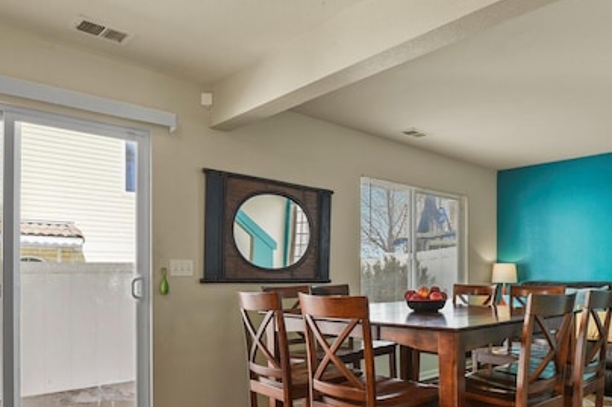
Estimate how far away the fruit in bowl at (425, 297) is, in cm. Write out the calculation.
Endpoints: (404, 298), (447, 298)
True size ≈ 23.6 cm
Size in pixels = 447 - 404 = 43 px
Focal length ≈ 500 px
Depth = focal length · true size / size in pixels = 500 · 23.6 / 43 = 274.4 cm
